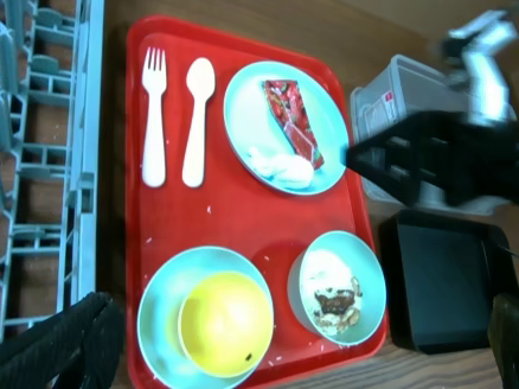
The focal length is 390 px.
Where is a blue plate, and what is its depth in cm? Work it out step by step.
Position in the image: (251, 126)
Edges: (233, 76), (337, 180)
Size in the image = √((337 - 233)² + (180 - 76)²) = 147 px
Actual size ≈ 18.3 cm
Distance = focal length · actual size / size in the image = 390 · 18.3 / 147 = 48.6 cm
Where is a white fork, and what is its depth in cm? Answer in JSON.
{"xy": [154, 68], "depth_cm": 42.1}
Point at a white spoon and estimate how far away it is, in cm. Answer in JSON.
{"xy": [202, 78], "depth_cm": 44.6}
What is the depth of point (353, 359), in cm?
42.3
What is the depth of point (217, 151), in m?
0.43
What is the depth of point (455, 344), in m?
0.53
